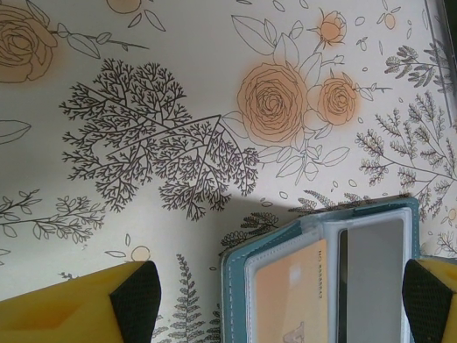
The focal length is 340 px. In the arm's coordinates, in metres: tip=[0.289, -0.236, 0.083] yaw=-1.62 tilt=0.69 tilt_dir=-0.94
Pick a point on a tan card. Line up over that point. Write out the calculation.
Tan card: pixel (289, 309)
Spot straight below the gripper: (196, 225)
Offset right in the image ≈ 0.034 m
Offset up in the image ≈ -0.038 m
Image right, in the arm's axes = (cos(yaw), sin(yaw)) = (cos(-1.62), sin(-1.62)) = (-0.049, -0.999)
Image up, in the arm's axes = (-sin(yaw), cos(yaw)) = (0.999, -0.049)
Move = offset right * image right + offset up * image up = 0.034 * (-0.049, -0.999) + (-0.038) * (0.999, -0.049) = (-0.040, -0.032) m
Target = tip + move = (0.289, -0.236) + (-0.040, -0.032) = (0.249, -0.268) m
Distance to move = sqrt((-0.040)^2 + (-0.032)^2) = 0.051 m
Lined up before moving (within 0.02 m)? 0.051 >= 0.02, so no
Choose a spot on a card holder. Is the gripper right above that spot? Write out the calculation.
Card holder: pixel (319, 282)
Spot straight below the gripper: (196, 225)
Offset right in the image ≈ 0.058 m
Offset up in the image ≈ -0.035 m
Image right, in the arm's axes = (cos(yaw), sin(yaw)) = (cos(-1.62), sin(-1.62)) = (-0.049, -0.999)
Image up, in the arm's axes = (-sin(yaw), cos(yaw)) = (0.999, -0.049)
Move = offset right * image right + offset up * image up = 0.058 * (-0.049, -0.999) + (-0.035) * (0.999, -0.049) = (-0.038, -0.056) m
Target = tip + move = (0.289, -0.236) + (-0.038, -0.056) = (0.251, -0.292) m
Distance to move = sqrt((-0.038)^2 + (-0.056)^2) = 0.068 m
Lined up (within 0.02 m)? 0.068 >= 0.02, so no
